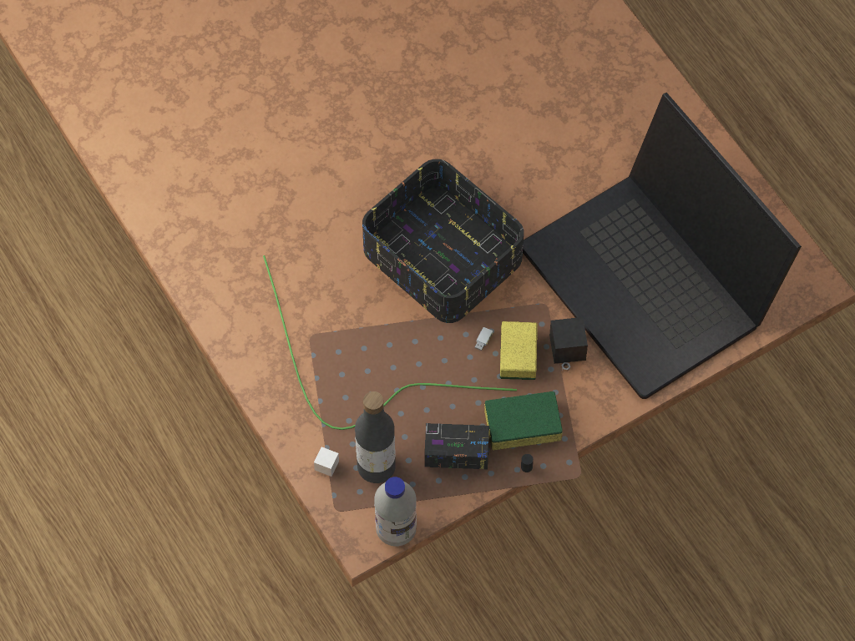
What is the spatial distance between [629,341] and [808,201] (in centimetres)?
106.3

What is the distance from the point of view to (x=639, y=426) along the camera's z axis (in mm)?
4631

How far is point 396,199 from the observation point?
4.006 metres

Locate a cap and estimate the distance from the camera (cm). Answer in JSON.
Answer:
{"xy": [527, 462], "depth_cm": 381.1}

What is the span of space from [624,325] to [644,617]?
2.413 feet

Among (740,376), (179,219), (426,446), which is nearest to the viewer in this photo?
(426,446)

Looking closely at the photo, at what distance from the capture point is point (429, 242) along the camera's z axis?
4.029 metres

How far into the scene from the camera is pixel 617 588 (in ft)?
14.686

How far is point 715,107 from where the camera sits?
4.971 meters

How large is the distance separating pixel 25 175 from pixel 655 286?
1.507 metres

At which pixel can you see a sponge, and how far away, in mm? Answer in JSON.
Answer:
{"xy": [523, 420], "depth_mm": 3841}

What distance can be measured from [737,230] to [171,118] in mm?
981

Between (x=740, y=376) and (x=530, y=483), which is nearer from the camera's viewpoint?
(x=530, y=483)

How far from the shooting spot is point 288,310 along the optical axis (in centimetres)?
397.4

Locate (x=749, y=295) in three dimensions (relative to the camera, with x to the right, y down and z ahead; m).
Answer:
(0.515, -0.039, 3.929)

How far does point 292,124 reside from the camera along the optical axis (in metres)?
4.142

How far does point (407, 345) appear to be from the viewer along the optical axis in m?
3.942

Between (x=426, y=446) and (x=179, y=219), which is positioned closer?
(x=426, y=446)

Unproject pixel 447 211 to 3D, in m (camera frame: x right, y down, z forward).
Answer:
(0.032, -0.180, 4.057)
